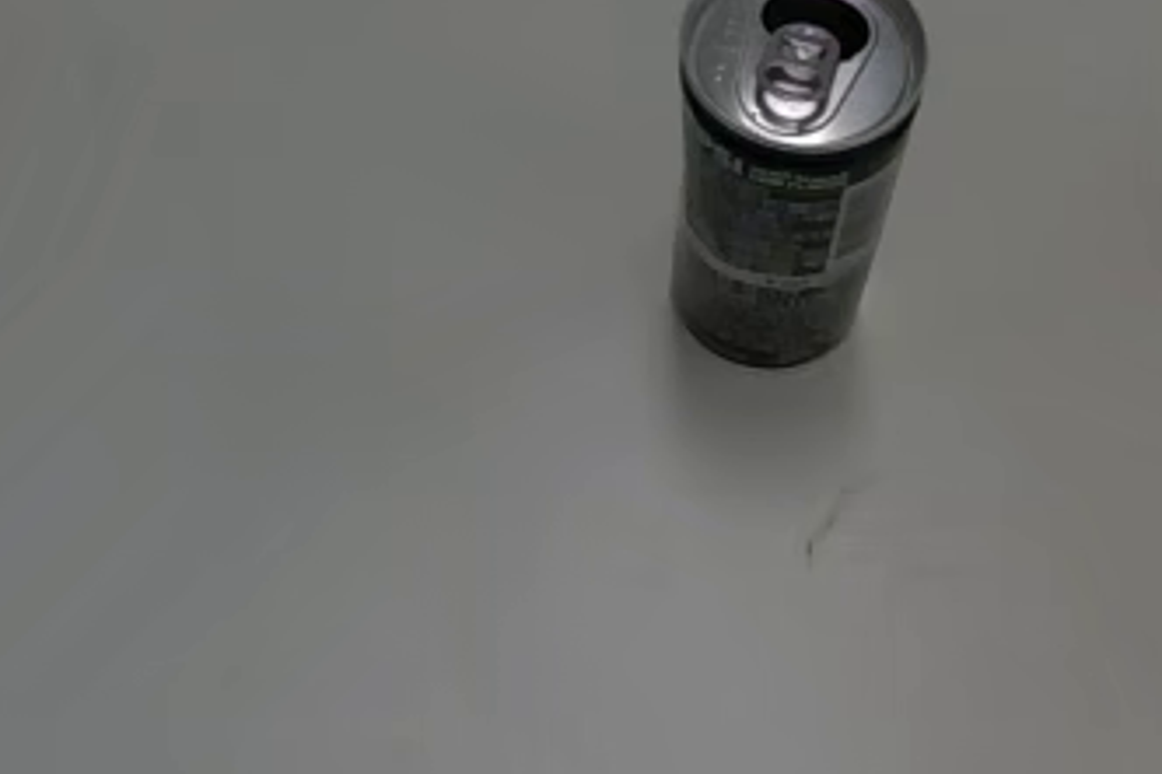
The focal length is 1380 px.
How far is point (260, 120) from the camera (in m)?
0.38
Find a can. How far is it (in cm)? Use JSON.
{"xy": [796, 166], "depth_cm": 28.0}
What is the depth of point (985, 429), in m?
0.37
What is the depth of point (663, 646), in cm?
33.7
